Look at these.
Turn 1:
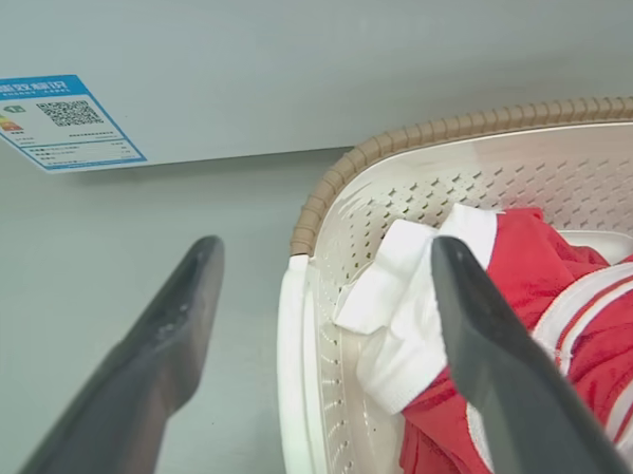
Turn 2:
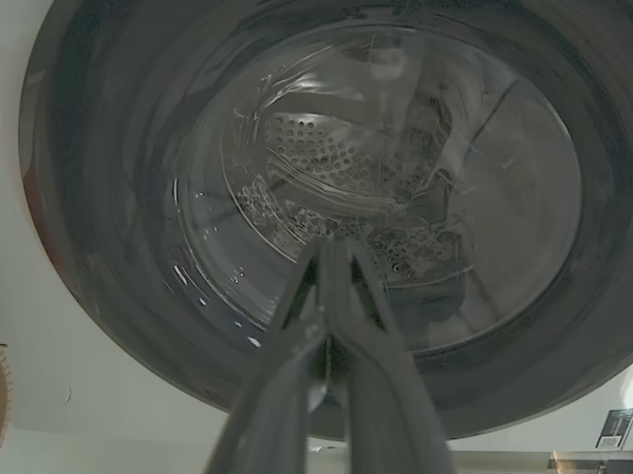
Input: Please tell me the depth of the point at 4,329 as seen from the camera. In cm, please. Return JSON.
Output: {"answer_cm": 51.7}
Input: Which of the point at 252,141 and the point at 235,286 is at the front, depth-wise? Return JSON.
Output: {"answer": "point at 252,141"}
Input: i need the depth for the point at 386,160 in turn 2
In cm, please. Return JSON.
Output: {"answer_cm": 41.3}
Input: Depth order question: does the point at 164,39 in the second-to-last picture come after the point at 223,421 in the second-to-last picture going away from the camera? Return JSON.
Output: {"answer": false}
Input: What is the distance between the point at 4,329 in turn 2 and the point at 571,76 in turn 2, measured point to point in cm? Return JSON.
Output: {"answer_cm": 54.7}
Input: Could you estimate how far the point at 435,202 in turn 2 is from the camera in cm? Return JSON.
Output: {"answer_cm": 42.7}
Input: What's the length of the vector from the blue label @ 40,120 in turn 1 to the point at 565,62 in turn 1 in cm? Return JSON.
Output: {"answer_cm": 32.6}
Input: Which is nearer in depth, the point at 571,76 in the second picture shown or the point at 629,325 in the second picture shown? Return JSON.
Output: {"answer": "point at 571,76 in the second picture shown"}
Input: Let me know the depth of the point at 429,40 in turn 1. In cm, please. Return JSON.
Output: {"answer_cm": 27.9}
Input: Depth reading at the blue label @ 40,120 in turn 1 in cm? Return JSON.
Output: {"answer_cm": 32.3}
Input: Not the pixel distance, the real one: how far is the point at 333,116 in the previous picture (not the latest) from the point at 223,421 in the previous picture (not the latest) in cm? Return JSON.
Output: {"answer_cm": 22.3}
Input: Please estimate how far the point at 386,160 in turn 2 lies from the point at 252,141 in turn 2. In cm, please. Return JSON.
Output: {"answer_cm": 10.7}
